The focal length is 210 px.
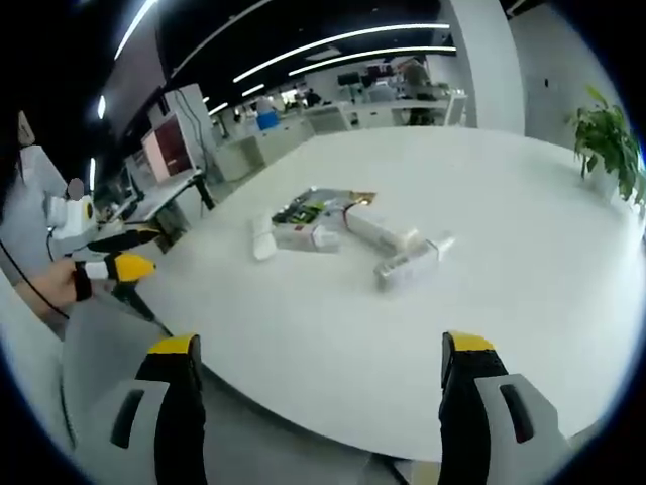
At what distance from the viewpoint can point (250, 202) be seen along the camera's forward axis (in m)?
0.588

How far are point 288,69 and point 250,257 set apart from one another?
6.075m

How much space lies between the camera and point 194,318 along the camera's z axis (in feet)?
0.946

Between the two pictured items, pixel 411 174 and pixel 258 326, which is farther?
pixel 411 174

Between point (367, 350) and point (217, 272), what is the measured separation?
30.2 cm

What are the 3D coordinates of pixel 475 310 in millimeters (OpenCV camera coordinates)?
(175, 75, 184)

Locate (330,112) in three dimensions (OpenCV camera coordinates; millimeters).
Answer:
(103, -1226, 1736)

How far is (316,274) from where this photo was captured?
30.1 centimetres

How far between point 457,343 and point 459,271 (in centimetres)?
18.9

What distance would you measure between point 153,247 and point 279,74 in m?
5.353

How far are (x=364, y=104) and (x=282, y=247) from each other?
3.111 meters

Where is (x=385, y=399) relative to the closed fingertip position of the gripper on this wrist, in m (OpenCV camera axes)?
(0.048, 0.086, 0.022)

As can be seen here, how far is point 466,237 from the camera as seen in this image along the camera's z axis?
0.878 ft

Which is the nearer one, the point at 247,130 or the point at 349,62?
the point at 247,130

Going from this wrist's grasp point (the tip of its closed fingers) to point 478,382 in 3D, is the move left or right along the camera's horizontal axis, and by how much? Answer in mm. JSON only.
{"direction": "right", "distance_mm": 51}

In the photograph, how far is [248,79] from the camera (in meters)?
4.163

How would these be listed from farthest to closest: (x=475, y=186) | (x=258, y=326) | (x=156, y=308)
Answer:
1. (x=475, y=186)
2. (x=156, y=308)
3. (x=258, y=326)

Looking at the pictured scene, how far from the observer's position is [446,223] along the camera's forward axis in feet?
0.995

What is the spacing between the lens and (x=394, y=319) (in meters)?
0.213

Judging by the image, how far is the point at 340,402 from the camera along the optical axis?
15.8cm

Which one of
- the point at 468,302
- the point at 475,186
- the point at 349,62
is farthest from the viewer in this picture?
the point at 349,62

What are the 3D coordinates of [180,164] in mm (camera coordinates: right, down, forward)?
(-489, -279, 598)

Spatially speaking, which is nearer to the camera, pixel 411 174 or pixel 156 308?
pixel 156 308

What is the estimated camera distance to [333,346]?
8.24 inches

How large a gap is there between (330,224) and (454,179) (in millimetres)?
311

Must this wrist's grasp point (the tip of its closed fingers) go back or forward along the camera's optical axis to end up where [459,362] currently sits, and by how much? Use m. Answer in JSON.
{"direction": "back", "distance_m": 0.061}

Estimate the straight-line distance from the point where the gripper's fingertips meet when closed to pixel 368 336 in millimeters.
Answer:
99
